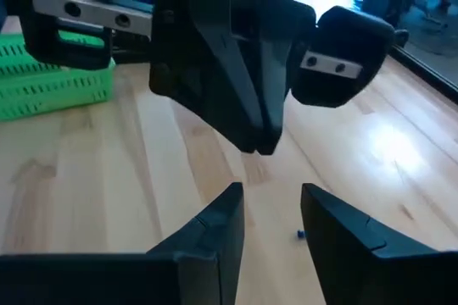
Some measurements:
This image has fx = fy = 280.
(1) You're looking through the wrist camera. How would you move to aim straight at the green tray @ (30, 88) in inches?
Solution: left by 10 / up by 1
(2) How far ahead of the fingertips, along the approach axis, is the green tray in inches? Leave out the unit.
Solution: 8
